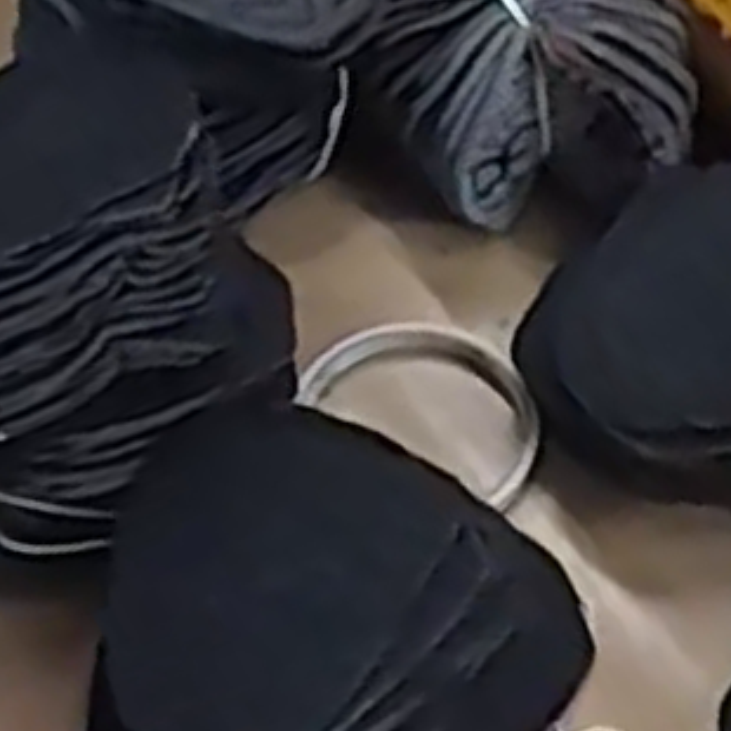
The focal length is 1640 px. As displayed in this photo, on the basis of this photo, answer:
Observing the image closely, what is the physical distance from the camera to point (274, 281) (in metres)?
0.512

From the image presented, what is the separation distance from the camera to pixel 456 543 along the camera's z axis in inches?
17.93

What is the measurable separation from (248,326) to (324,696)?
4.78 inches

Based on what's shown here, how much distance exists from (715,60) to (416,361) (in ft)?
0.470

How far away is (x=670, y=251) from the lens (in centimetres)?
52.3

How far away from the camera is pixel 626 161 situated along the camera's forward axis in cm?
58.4

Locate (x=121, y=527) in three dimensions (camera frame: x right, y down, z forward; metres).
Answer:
(-0.073, 0.049, 0.489)

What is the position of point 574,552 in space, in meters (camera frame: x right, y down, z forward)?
(0.065, 0.059, 0.529)

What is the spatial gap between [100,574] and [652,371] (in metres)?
0.177

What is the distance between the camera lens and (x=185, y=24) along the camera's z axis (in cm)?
51.6

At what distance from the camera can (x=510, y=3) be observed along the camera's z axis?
56.1cm

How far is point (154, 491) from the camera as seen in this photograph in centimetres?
48.6

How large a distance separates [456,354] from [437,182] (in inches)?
2.35

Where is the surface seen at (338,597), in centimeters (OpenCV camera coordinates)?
(-0.8, 6.3, 44.5)

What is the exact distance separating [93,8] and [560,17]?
155mm

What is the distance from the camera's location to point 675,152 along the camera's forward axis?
0.576 meters

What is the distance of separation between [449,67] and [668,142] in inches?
3.13

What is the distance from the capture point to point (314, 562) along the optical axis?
453 mm
